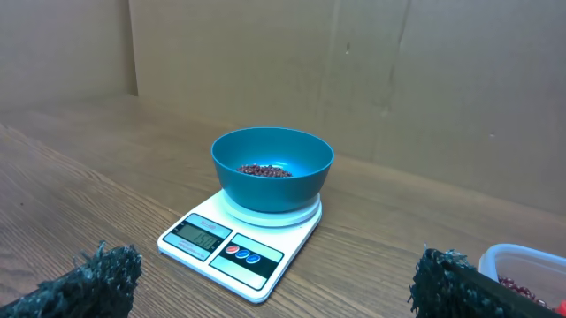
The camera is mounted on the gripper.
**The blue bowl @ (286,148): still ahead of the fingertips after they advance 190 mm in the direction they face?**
yes

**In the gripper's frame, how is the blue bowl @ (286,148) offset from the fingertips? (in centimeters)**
right by 0.6 cm, down by 11.2 cm and forward by 36.5 cm

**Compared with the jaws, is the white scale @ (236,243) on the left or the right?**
left

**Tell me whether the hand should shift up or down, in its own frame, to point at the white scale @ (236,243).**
down

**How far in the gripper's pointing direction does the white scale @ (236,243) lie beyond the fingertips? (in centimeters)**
about 19.6 cm

